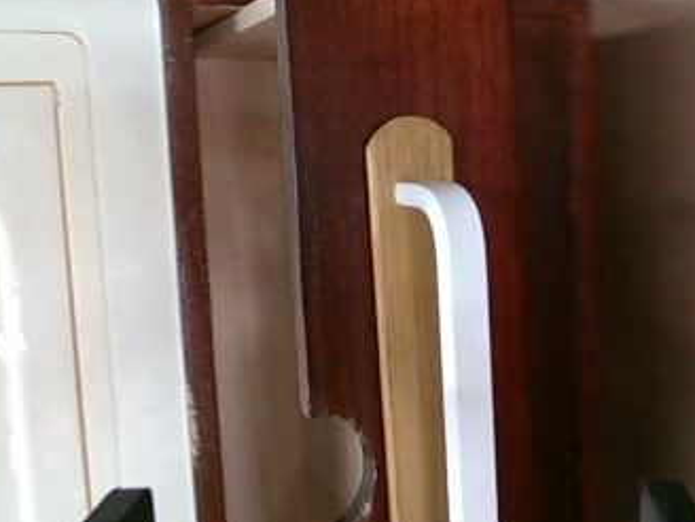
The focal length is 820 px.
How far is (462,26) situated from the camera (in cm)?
25.6

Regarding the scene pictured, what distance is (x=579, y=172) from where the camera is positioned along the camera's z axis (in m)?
0.401

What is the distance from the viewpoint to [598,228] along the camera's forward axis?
40.8cm

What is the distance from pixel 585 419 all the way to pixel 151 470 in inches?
8.45

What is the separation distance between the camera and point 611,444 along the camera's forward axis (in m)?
0.423

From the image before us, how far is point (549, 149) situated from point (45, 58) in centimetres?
22.6

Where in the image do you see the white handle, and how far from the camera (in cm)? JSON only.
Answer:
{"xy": [465, 414], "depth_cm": 23.1}

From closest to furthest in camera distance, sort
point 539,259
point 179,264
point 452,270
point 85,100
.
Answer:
point 452,270, point 85,100, point 179,264, point 539,259

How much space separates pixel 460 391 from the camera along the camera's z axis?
230mm

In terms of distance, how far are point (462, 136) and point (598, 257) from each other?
0.593ft

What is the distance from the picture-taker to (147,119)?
1.114 ft

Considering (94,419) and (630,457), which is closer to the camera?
(94,419)

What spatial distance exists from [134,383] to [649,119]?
25.2cm

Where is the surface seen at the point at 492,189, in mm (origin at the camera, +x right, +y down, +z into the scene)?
(48, -24, 266)

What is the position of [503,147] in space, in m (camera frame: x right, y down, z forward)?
(0.052, -0.038, 0.266)

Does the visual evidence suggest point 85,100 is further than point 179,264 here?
No

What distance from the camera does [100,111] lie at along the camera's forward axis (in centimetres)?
33.4

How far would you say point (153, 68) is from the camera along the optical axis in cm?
33.7
